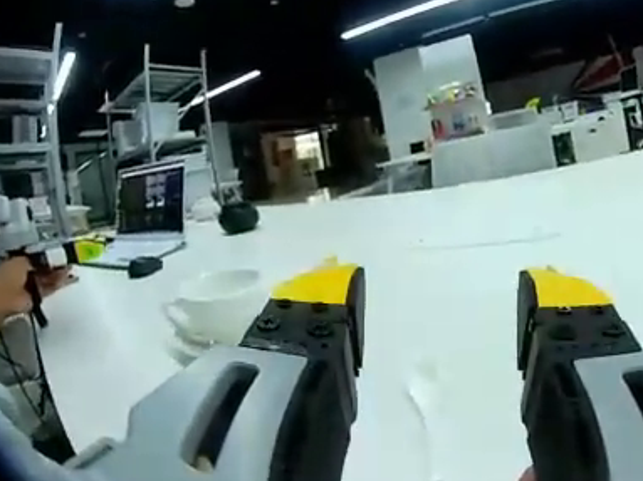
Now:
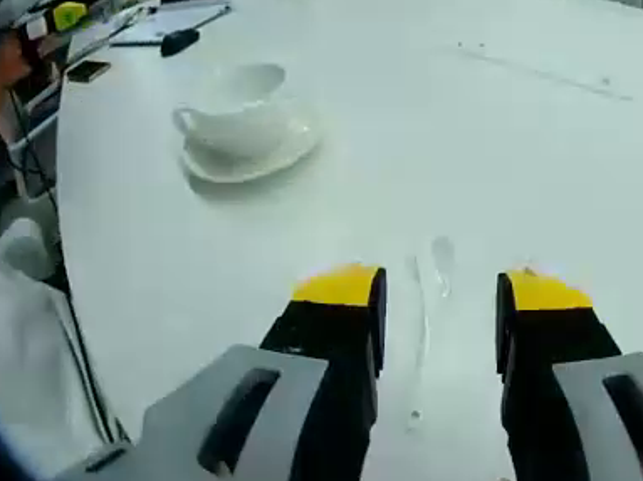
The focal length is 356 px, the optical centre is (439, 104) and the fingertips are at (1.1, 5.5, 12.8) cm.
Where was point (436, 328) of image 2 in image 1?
[436, 424]
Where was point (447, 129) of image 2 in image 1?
[408, 299]
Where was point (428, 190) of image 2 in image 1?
[404, 338]
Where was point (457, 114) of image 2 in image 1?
[414, 288]
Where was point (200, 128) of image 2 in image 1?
[194, 314]
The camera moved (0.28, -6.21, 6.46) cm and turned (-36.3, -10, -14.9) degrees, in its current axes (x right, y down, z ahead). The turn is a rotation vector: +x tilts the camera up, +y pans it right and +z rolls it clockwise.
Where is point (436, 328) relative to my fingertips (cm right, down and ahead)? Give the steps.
In image 1: (436, 424)
Lens distortion: too large to triangulate
Depth by eye ≈ 17.7 cm
Right of the camera ≈ -0.2 cm
Down from the camera ≈ 13.1 cm
Offset = (right, down, depth) - fingertips = (-0.2, 13.1, 17.7) - (1.1, 5.5, 12.8) = (-1.3, 7.6, 4.9) cm
Would closing now pinch that exact spot? no
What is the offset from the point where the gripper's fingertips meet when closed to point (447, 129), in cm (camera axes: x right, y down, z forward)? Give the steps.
In image 1: (408, 299)
Lens distortion: too large to triangulate
Depth by eye ≈ 35.4 cm
Right of the camera = (x - centre x) × depth / focal length = (447 - 439) × 35.4 / 356 = 0.8 cm
Down from the camera = (y - centre y) × depth / focal length = (129 - 104) × 35.4 / 356 = 2.5 cm
Offset = (right, down, depth) - fingertips = (0.8, 2.5, 35.4) - (1.1, 5.5, 12.8) = (-0.3, -3.0, 22.6) cm
Would closing now pinch that exact spot? no
